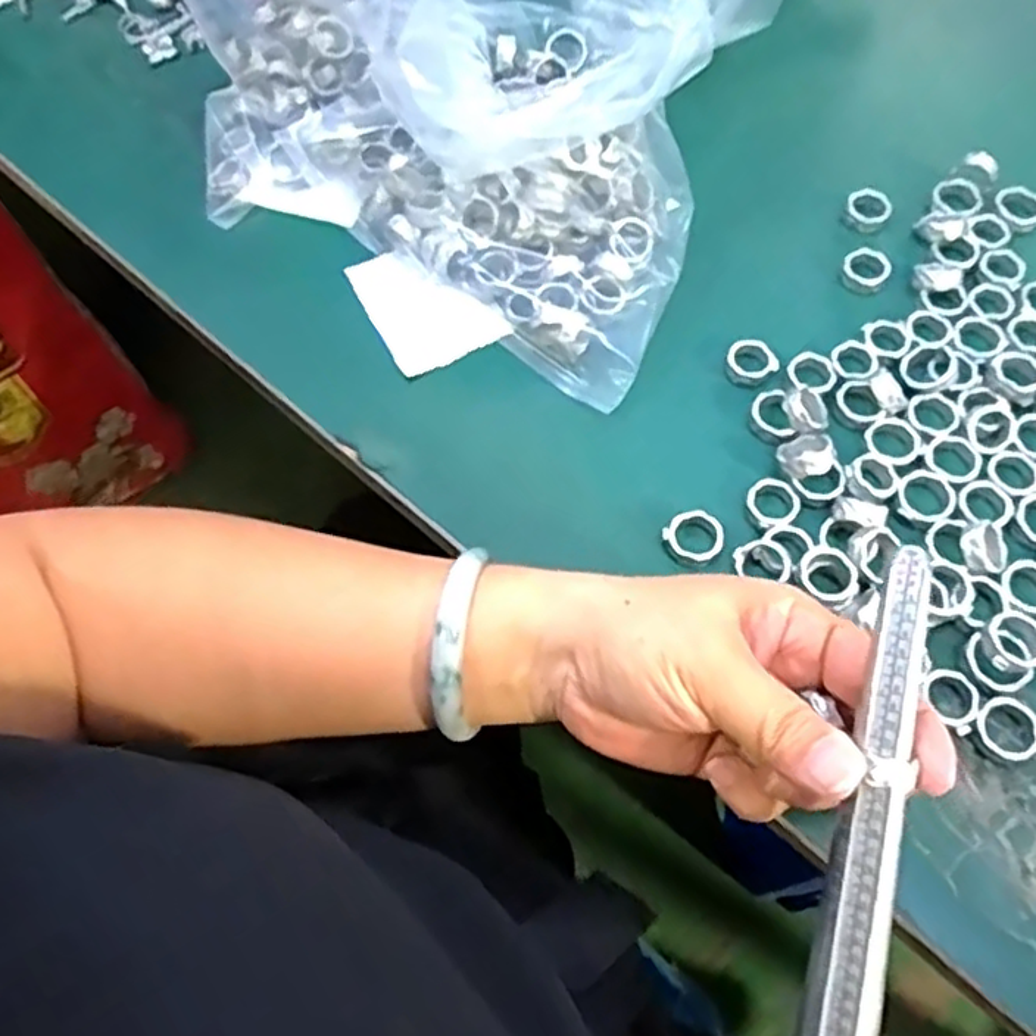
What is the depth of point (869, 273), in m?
0.395
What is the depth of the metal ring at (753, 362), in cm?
37.8
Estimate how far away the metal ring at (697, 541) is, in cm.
34.0
